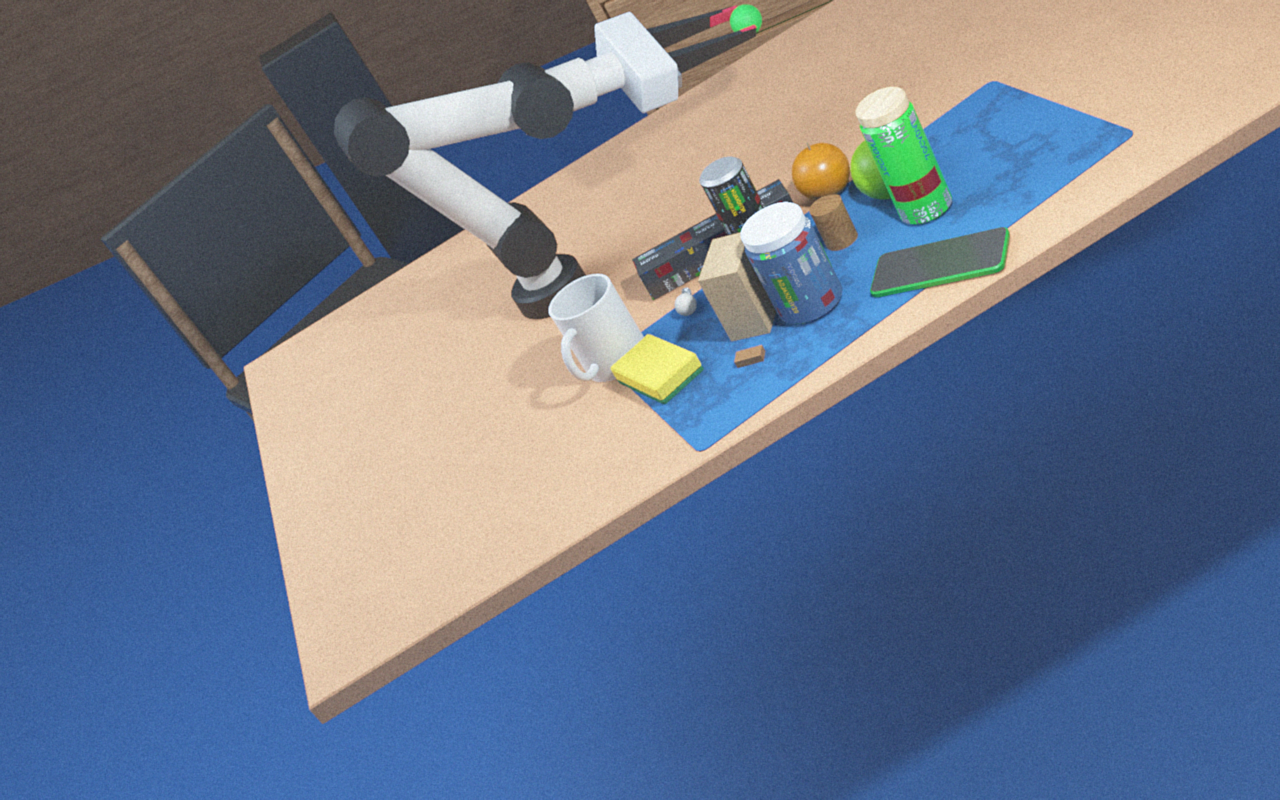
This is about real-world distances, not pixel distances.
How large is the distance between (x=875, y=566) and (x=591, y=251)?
33.51 inches

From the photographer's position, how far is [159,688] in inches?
131.99

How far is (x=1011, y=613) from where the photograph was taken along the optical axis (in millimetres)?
2435

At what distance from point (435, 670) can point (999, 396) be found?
1.14m

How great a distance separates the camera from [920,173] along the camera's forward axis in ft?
5.71

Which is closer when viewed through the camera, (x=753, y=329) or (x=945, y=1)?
(x=753, y=329)

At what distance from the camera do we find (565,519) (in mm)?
1682

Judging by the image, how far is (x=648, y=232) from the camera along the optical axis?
6.780 ft

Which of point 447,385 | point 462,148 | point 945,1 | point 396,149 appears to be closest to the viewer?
point 396,149

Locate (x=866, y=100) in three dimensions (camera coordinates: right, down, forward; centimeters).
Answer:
(24.6, -32.5, 173.6)

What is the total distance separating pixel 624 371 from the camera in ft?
5.88

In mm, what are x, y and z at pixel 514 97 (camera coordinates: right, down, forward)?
(-147, -353, 1870)

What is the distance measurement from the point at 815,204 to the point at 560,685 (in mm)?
1248

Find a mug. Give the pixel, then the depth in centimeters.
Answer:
(593, 327), 179.5 centimeters

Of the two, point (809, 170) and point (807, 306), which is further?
point (809, 170)

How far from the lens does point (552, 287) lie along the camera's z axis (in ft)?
6.56

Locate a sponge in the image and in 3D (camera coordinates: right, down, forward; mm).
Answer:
(657, 369), at (19, -34, 1765)

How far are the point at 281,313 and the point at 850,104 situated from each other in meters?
2.73

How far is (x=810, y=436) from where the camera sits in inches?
117.40
